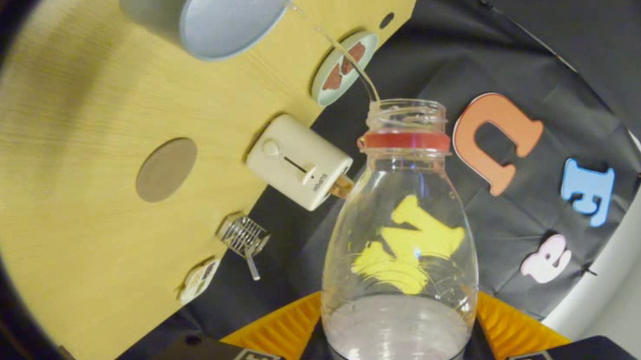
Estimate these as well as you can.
From where the picture was taken, the spot at <518, 296> is about 89.9 centimeters away.
Checking the spot at <483, 70> against the spot at <401, 171>, the one with less depth is the spot at <401, 171>.
The spot at <313, 313> and the spot at <280, 229> differ in depth, and the closer of them is the spot at <313, 313>.
